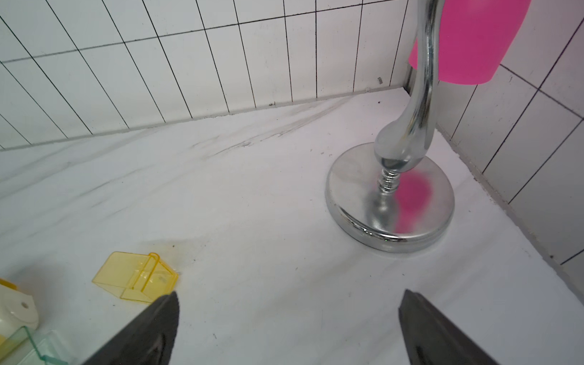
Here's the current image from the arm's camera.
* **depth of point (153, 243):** 30.0 centimetres
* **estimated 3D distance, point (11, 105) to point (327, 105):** 58.2 centimetres
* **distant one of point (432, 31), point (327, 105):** point (327, 105)
